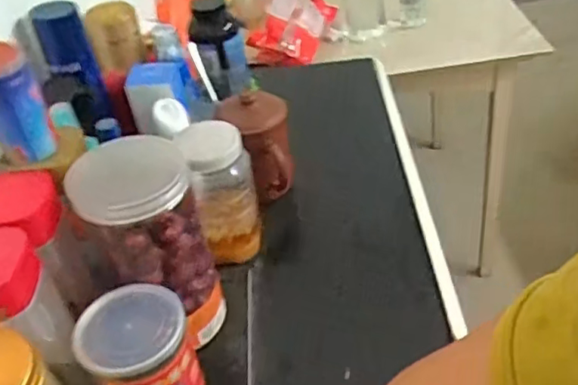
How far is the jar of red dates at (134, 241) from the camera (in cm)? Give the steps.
Edges: (126, 136), (196, 349)
Physical size: about 21.5 cm
Size in pixels = sqrt((196 - 126)^2 + (349 - 136)^2) = 224 px
Focal length: about 590 px
Distance = focal length * physical size / size in pixels = 590 * 21.5 / 224 = 56.6 cm
